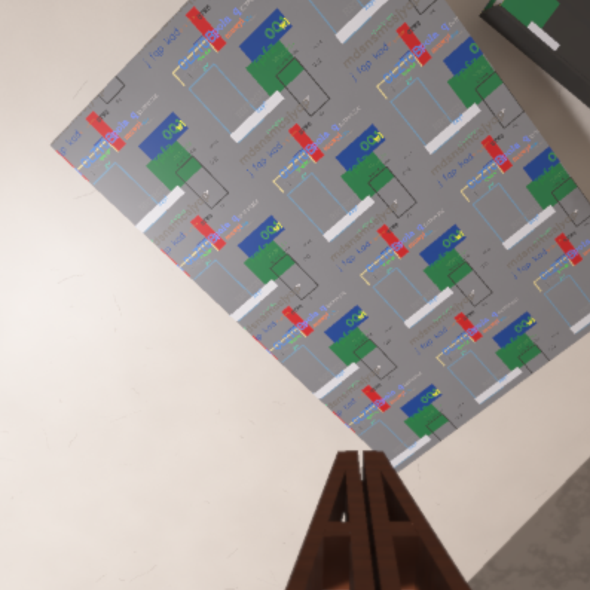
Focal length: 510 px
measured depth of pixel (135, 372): 25.2 centimetres
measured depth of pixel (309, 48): 17.7 centimetres
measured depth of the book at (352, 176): 19.4 centimetres
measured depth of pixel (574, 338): 22.0 centimetres
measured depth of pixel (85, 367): 25.1 centimetres
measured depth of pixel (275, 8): 17.2 centimetres
